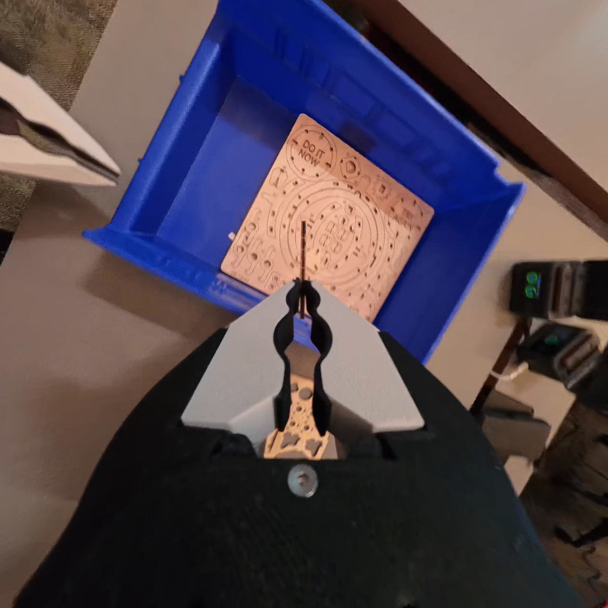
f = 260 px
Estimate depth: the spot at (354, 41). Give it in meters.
0.180 meters
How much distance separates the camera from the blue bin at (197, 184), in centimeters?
26.1 centimeters
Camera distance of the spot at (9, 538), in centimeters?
27.9 centimeters
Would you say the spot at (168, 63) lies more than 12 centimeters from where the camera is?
yes
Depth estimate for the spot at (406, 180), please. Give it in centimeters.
28.3 centimeters
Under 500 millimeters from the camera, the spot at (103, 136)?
yes
